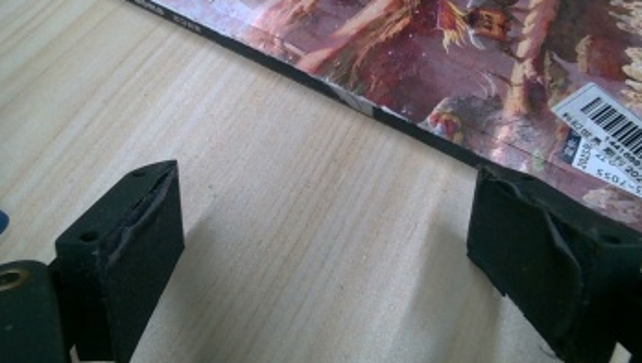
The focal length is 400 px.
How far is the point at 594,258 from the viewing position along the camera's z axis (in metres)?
0.065

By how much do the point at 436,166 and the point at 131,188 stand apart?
8.3 centimetres

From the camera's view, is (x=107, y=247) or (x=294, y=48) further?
(x=294, y=48)

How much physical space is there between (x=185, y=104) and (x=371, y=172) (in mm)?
62

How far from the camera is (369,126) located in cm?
12.4

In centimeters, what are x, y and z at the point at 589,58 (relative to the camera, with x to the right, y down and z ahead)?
(8.9, -4.1, 13.7)

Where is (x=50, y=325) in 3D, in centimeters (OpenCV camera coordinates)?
(-3.5, 1.9, 4.9)

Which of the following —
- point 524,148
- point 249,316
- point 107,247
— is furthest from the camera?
point 524,148

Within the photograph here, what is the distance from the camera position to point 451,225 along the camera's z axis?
111mm

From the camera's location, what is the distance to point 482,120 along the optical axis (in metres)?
0.122

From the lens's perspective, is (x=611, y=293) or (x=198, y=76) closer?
(x=611, y=293)

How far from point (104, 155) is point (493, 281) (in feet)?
0.359

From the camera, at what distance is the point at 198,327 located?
9.5 centimetres

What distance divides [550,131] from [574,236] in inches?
2.56

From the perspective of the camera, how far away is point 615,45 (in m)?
0.140

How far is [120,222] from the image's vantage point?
65mm

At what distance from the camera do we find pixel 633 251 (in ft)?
0.210

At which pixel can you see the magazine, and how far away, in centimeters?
(456, 21), 14.0 centimeters
